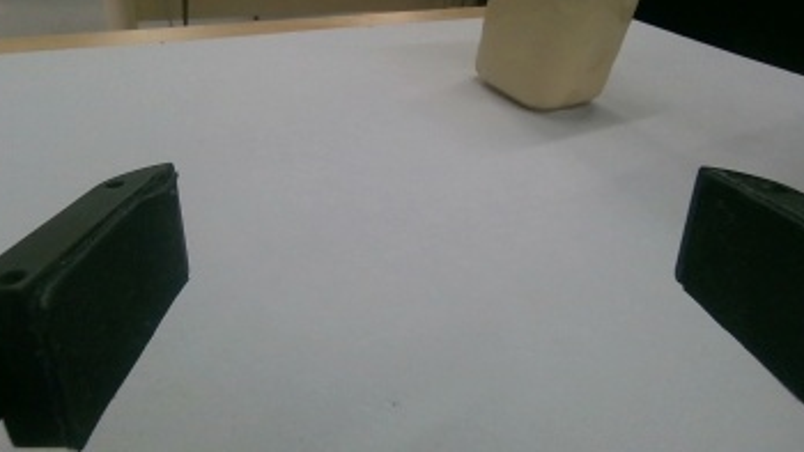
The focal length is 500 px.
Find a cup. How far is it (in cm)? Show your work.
Pixel: (561, 14)
Edge pixels: (487, 4), (620, 40)
Size in the image = √((620 - 487)² + (40 - 4)²) = 138 px
Actual size ≈ 9.9 cm
Depth = focal length · actual size / size in the image = 500 · 9.9 / 138 = 35.9 cm
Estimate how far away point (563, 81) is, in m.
0.356
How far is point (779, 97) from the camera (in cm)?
46.5
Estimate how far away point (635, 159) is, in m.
0.331
